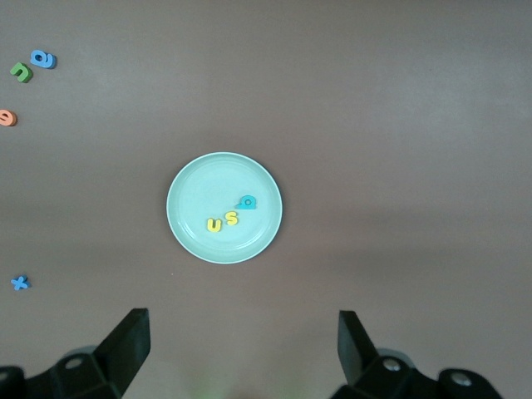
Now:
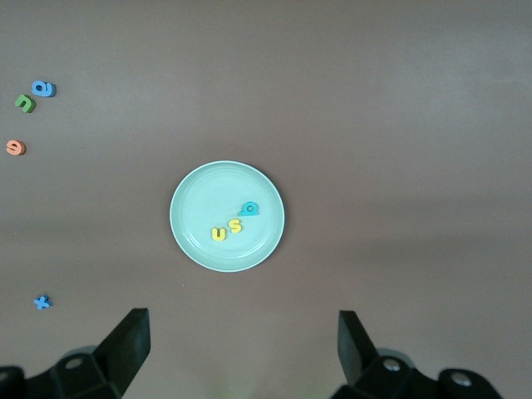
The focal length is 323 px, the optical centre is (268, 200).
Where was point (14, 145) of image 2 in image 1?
[5, 115]
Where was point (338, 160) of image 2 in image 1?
[338, 162]
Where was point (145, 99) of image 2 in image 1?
[151, 82]
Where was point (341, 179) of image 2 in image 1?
[339, 181]
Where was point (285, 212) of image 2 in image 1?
[283, 208]
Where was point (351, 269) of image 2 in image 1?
[340, 269]
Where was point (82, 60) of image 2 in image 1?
[88, 34]
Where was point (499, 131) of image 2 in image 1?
[489, 148]
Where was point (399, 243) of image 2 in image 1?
[388, 246]
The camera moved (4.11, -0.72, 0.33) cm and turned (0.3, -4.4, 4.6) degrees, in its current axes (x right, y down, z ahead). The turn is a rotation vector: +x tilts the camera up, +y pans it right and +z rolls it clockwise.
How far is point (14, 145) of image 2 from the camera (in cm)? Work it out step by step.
Same point in image 1: (5, 115)
Lens distortion: small
With the camera's turn undone = (5, 115) rotated by (-0.3, 4.4, -4.6) degrees = (39, 141)
Disparity in x = 39 - 14 = 25 px
Pixels from centre = 39 - 268 = -229 px
Depth = (focal length × move right - pixels from centre × move ahead) / disparity = (323 × 4.11 - (-229) × 0.33) / 25 = (1327.53 - (-75.57)) / 25 = 1403.1 / 25 = 56.1 cm
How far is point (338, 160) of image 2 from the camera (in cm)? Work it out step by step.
Same point in image 1: (338, 162)
Lens distortion: small
With the camera's turn undone = (338, 162) rotated by (-0.3, 4.4, -4.6) degrees = (361, 156)
Disparity in x = 361 - 338 = 23 px
Pixels from centre = 361 - 268 = 93 px
Depth = (focal length × move right - pixels from centre × move ahead) / disparity = (323 × 4.11 - 93 × 0.33) / 23 = (1327.53 - 30.69) / 23 = 1296.84 / 23 = 56.4 cm
